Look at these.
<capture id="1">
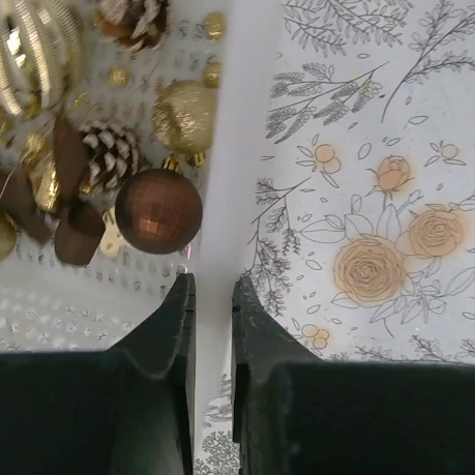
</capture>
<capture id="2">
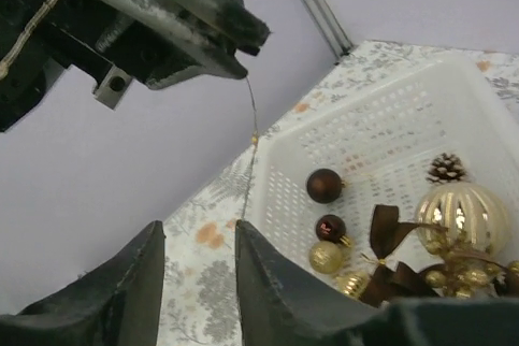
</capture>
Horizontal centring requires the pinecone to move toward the left.
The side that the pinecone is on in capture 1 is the left.
